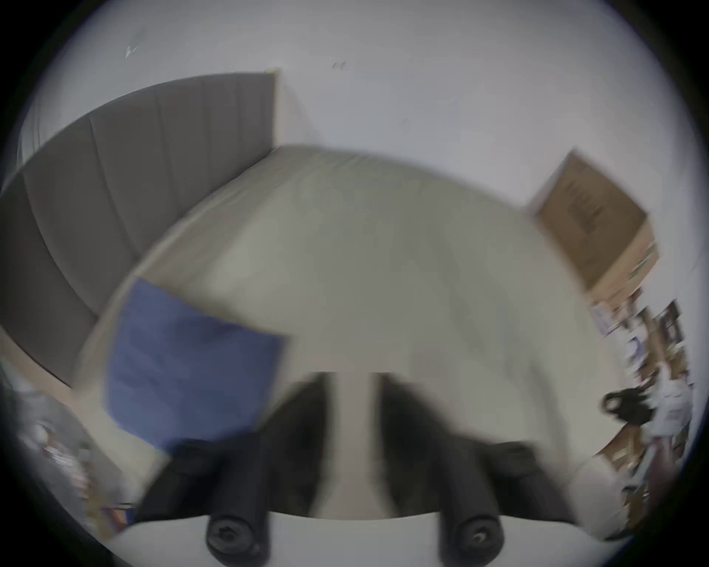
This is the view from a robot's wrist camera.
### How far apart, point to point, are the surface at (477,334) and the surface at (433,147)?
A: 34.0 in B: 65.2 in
A: 34.0 in

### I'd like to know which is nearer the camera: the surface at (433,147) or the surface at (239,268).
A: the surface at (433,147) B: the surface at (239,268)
B: the surface at (239,268)

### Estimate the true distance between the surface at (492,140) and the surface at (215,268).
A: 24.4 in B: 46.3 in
B: 46.3 in

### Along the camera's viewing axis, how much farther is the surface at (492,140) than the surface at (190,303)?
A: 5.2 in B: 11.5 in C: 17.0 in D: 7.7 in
C: 17.0 in

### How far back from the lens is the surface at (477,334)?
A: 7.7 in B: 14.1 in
B: 14.1 in

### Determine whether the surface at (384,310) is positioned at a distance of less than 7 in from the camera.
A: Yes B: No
B: No

